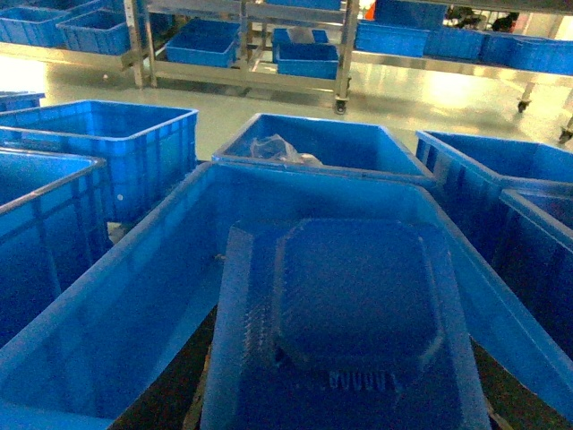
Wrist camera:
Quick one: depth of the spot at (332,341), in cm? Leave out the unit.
6.2

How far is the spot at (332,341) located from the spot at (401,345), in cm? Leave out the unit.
1.2

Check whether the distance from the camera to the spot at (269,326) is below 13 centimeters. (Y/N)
Y

